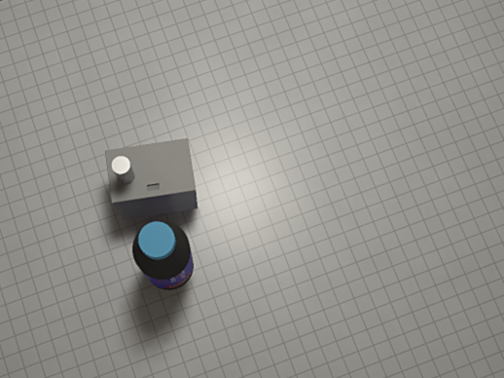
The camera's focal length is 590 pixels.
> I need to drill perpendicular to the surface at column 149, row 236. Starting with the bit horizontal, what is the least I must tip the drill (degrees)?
90
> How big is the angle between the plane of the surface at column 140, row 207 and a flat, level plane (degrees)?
90
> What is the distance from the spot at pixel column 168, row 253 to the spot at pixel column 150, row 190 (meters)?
0.11
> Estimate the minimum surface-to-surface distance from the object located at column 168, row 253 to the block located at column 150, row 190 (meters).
0.03
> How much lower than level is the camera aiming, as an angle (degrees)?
73
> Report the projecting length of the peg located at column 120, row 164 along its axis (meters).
0.03
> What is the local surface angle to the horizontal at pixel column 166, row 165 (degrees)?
0
